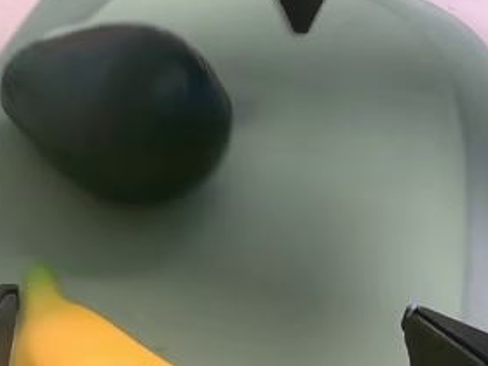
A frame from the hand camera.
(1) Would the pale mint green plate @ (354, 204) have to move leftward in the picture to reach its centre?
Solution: yes
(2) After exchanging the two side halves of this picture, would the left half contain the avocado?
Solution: no
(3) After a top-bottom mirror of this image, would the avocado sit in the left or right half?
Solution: left
